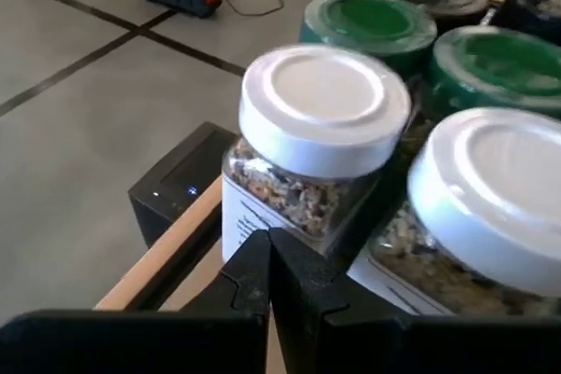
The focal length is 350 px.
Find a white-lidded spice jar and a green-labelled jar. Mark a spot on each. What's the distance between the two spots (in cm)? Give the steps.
White-lidded spice jar: pixel (324, 106), depth ≈ 8.8 cm
Green-labelled jar: pixel (370, 23), depth ≈ 11.7 cm
Offset in the image plane ≈ 4.2 cm
Depth offset = 11.7 - 8.8 = 2.9 cm
Straight-line distance = √(offset in the image plane² + depth offset²) = √(4.2² + 2.9²) = 5.1 cm
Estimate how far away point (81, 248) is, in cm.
110.5
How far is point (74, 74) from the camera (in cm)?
170.3
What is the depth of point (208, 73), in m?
1.71
